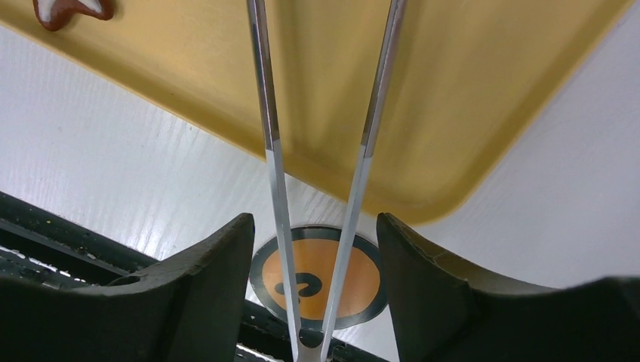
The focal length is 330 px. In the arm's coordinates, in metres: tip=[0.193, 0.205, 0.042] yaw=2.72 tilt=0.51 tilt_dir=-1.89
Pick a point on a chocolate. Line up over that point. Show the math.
Chocolate: at (50, 18)
Where the gripper would land: (318, 194)
Error right in the picture ≈ -0.120 m
Error up in the picture ≈ 0.085 m
Picture right, in the arm's axes = (cos(yaw), sin(yaw)) = (cos(2.72), sin(2.72)) = (-0.912, 0.409)
Picture up, in the arm's axes = (-sin(yaw), cos(yaw)) = (-0.409, -0.912)
Move = error right * picture right + error up * picture up = -0.120 * (-0.912, 0.409) + 0.085 * (-0.409, -0.912) = (0.075, -0.127) m
Goal = tip + move = (0.193, 0.205) + (0.075, -0.127) = (0.268, 0.078) m
Length of the move = sqrt(0.075^2 + (-0.127)^2) = 0.147 m
Lined up to begin with (within 0.02 m)? 0.147 >= 0.02, so no
